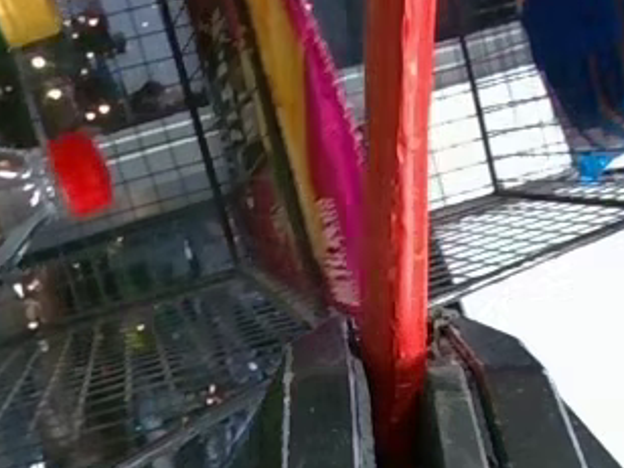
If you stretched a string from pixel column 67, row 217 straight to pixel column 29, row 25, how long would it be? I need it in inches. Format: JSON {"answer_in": 2.7}
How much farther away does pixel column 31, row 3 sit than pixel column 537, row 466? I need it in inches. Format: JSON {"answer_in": 6.9}
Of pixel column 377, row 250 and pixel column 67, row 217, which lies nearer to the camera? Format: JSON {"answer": "pixel column 377, row 250"}
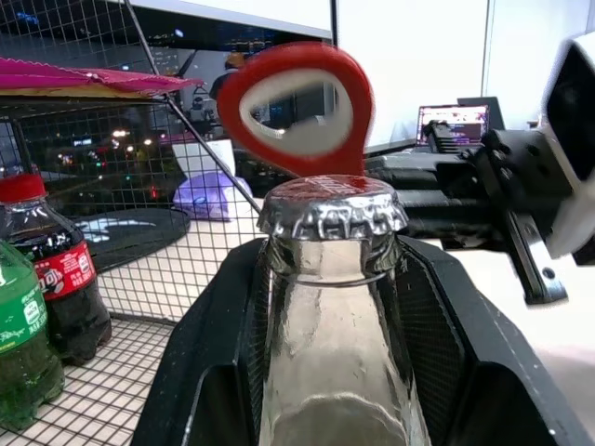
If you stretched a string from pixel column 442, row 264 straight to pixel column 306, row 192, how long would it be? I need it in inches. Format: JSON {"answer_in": 1.3}
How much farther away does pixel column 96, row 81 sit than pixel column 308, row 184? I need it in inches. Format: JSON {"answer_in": 4.0}
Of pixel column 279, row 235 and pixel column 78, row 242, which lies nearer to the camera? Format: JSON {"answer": "pixel column 279, row 235"}
